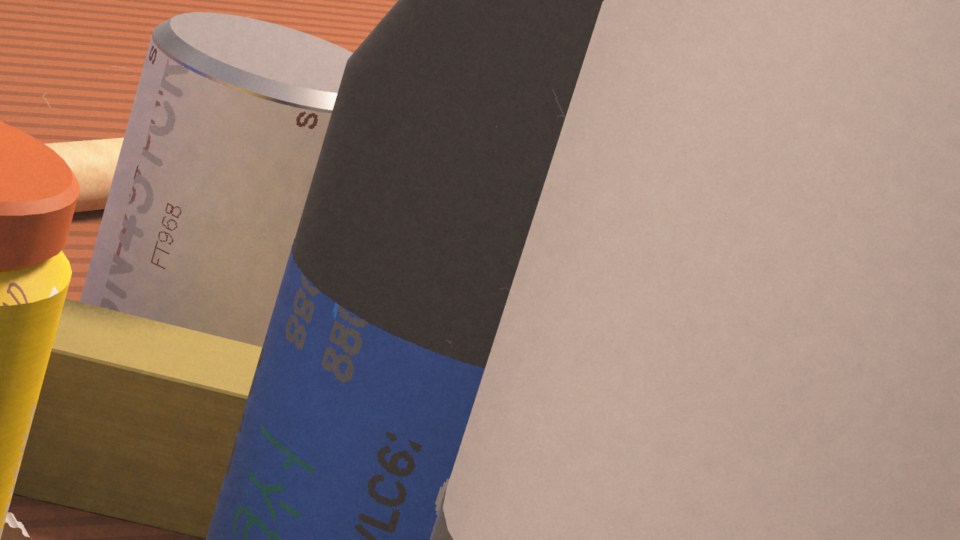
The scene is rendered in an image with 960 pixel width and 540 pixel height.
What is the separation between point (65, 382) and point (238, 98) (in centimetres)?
10.1

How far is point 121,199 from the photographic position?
2.662 ft

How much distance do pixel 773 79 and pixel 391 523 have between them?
0.166 meters

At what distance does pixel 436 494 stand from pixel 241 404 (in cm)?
25.1

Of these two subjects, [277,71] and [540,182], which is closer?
[540,182]

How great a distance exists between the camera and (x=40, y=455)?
0.739 meters

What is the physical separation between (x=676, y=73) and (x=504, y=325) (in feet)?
0.175

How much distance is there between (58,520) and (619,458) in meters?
0.390

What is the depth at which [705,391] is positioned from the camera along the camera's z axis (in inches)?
14.31

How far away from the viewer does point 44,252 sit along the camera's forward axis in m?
0.553

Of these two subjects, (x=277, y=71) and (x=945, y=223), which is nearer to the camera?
(x=945, y=223)

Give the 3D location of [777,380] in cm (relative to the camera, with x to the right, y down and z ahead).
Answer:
(3.8, 1.4, 36.0)

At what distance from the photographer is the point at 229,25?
2.720ft

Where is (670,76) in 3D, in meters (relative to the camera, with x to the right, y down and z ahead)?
(0.025, -0.025, 0.364)

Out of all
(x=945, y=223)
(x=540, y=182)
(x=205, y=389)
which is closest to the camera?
(x=945, y=223)

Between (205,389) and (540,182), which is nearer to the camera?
(540,182)

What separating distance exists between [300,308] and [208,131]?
0.950ft

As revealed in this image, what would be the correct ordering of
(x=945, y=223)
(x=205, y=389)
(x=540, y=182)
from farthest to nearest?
(x=205, y=389), (x=540, y=182), (x=945, y=223)

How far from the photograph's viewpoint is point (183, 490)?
746 mm

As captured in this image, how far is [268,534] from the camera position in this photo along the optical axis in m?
0.510

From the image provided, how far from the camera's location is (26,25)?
1.185 meters

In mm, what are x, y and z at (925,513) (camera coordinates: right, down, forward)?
(58, 32, 366)

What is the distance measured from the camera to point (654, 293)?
36.6 cm
